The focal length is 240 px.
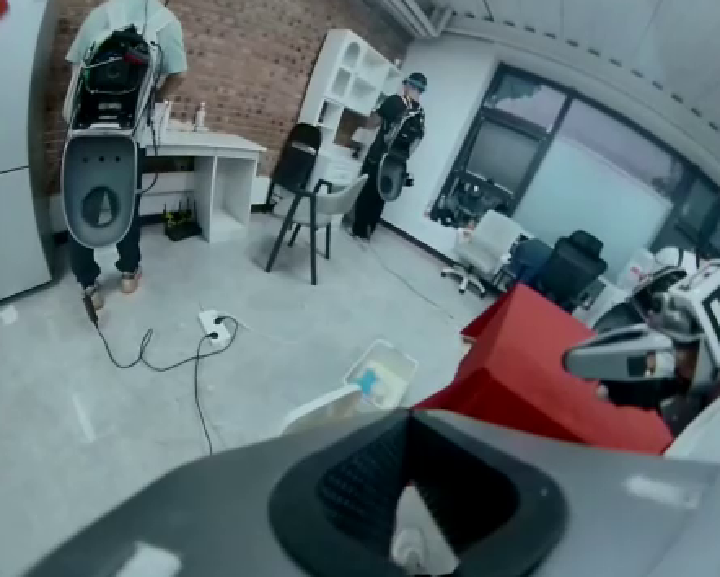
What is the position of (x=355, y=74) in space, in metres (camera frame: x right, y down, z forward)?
(-0.120, -2.054, 1.959)

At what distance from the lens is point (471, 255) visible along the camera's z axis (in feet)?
7.601

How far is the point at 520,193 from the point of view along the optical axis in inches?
96.68

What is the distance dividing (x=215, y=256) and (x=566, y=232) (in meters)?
3.488

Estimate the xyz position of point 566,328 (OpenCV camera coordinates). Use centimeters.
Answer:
(59.7, 11.9, 56.4)

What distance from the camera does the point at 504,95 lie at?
2.238 metres

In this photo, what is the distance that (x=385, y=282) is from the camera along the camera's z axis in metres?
2.091

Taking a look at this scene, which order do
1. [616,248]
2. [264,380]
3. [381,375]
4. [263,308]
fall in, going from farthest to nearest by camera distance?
[616,248]
[263,308]
[381,375]
[264,380]

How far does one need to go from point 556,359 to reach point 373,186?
228.0 centimetres

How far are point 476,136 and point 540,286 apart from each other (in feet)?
6.803

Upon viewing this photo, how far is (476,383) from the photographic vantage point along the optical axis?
0.349m

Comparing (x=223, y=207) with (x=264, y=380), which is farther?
(x=223, y=207)

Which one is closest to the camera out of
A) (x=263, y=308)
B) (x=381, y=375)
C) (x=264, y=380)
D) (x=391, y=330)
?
(x=264, y=380)

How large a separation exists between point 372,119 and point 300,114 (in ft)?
3.098

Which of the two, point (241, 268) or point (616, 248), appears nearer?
point (241, 268)

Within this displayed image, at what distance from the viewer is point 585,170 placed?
193.0cm

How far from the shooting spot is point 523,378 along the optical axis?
33.8cm

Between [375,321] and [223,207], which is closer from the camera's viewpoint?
[375,321]

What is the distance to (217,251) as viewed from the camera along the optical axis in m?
1.738

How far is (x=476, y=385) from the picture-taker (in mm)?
349

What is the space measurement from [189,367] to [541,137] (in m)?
3.688

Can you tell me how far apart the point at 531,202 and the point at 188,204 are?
3.523 m

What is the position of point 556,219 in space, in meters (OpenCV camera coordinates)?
(2.267, -0.841, 2.277)
